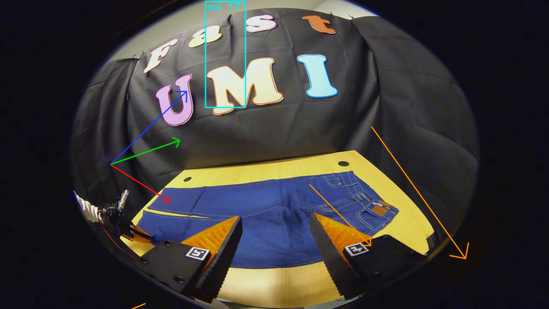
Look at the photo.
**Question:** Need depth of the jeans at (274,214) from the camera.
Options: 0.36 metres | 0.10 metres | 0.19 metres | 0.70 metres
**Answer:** 0.36 metres

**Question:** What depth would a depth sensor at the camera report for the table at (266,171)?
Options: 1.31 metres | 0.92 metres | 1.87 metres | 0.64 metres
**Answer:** 0.64 metres

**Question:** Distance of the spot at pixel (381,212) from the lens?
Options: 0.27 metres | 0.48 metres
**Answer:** 0.27 metres

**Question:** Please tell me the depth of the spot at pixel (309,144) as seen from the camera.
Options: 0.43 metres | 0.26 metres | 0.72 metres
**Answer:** 0.72 metres

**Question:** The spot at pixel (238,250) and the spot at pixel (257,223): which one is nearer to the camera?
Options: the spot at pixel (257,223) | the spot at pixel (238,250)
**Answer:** the spot at pixel (238,250)

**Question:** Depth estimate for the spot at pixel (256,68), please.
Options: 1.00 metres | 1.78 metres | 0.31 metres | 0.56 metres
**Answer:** 0.56 metres

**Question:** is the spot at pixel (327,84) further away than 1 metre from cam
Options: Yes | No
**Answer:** No

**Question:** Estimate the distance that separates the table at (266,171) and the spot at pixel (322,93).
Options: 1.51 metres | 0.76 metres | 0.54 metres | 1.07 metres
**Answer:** 0.54 metres

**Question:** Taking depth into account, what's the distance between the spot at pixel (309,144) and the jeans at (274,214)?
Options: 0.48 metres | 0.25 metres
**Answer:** 0.48 metres

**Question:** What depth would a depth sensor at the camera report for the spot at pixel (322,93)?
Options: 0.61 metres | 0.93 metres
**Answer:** 0.61 metres

